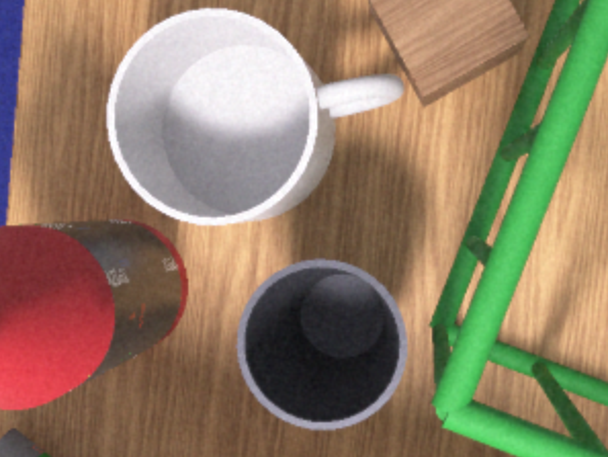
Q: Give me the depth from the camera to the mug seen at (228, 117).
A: Around 505 millimeters.
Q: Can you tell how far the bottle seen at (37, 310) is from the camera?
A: Around 349 millimeters.
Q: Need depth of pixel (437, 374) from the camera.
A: Around 352 millimeters.
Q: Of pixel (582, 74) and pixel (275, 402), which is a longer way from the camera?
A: Pixel (275, 402).
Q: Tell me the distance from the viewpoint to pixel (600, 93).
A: Around 487 millimeters.
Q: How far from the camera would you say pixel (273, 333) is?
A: Around 449 millimeters.
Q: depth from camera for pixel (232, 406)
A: Around 513 millimeters.
